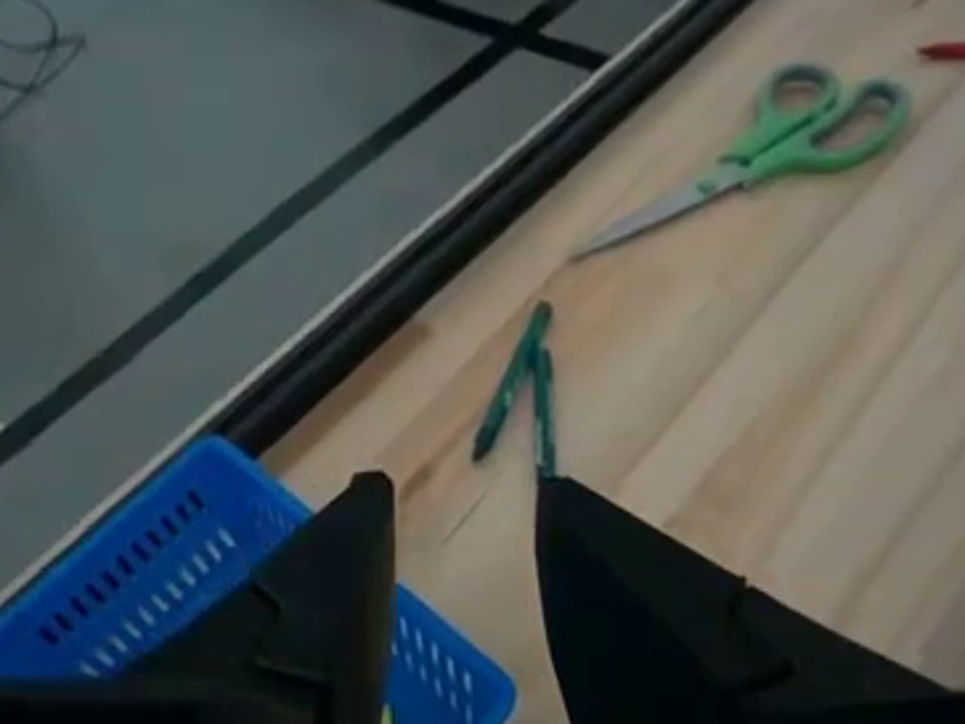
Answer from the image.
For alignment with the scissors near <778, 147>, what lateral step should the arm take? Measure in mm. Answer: Right: 177 millimetres
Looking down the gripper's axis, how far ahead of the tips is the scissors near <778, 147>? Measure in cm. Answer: About 34.7 centimetres
